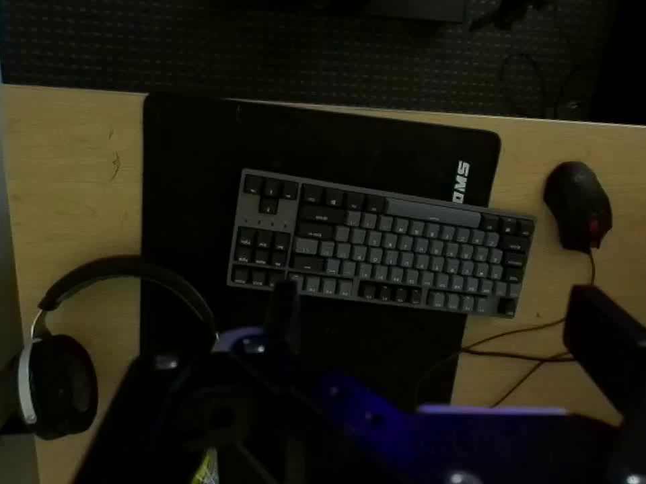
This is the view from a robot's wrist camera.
Which of these two is further from the camera: the spot at pixel (x=491, y=172), the spot at pixel (x=38, y=38)?
Answer:
the spot at pixel (x=38, y=38)
How far into the scene is the spot at pixel (x=73, y=437), counting from the camera?
Answer:
60.7 cm
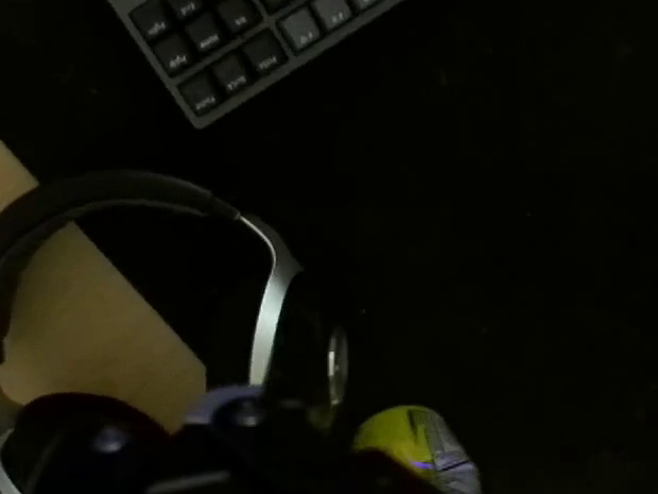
How far into the scene is the can at (x=407, y=437), counting from the camera?
Answer:
47.0 cm
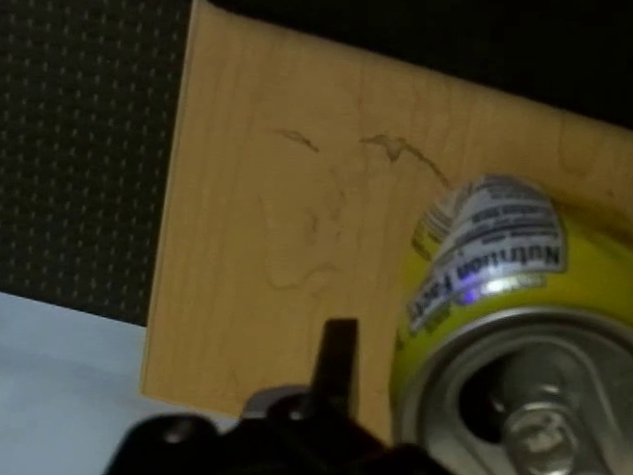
How far into the scene is the desk at (x=276, y=207), counting from the camera?
Answer:
24.0 cm
